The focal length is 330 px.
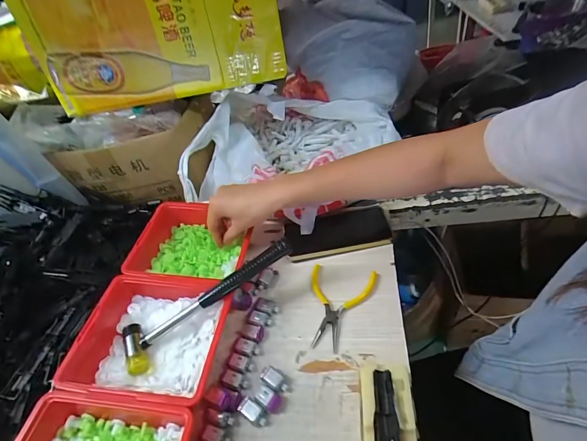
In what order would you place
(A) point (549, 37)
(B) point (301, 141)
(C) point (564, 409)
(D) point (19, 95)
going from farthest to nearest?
(D) point (19, 95), (A) point (549, 37), (B) point (301, 141), (C) point (564, 409)

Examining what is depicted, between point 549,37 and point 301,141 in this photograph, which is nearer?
point 301,141

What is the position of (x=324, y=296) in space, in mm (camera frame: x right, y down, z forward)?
(42, 102, 446)

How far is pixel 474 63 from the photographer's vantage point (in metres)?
0.688

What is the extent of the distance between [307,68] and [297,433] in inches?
23.17

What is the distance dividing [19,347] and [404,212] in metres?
0.585

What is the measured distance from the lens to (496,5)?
111.5cm

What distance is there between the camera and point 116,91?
0.583 metres

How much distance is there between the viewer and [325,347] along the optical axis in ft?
1.313

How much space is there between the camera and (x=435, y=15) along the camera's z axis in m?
1.460

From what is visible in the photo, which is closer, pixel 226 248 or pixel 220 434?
pixel 220 434

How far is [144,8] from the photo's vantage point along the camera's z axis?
514 mm

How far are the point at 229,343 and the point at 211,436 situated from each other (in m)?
0.107

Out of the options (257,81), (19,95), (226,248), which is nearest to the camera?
(226,248)

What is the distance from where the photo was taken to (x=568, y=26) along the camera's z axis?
2.650 ft

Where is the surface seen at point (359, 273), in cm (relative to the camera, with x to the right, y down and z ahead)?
(9.4, 7.5, 47.0)

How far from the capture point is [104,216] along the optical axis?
1.991 feet

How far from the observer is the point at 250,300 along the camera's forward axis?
1.522 feet

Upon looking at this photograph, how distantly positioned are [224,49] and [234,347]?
475 mm

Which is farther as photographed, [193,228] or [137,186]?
[137,186]

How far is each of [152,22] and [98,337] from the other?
1.564 ft

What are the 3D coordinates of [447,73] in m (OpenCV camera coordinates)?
(0.317, -0.302, 0.682)

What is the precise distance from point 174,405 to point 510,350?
35.4cm
